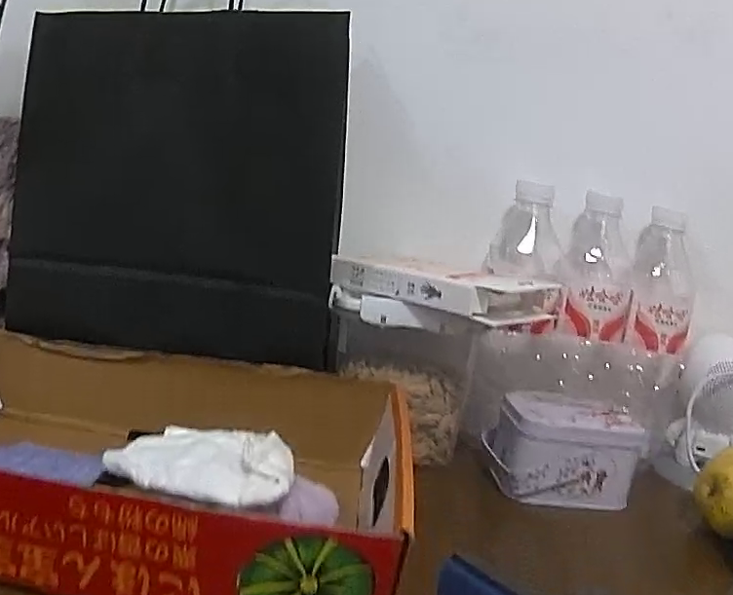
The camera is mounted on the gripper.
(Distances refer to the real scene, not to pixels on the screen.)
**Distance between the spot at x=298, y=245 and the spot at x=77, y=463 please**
approx 212mm

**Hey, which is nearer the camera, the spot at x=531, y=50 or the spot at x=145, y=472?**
Looks like the spot at x=145, y=472.

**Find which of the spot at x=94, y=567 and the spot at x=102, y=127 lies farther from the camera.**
It's the spot at x=102, y=127.

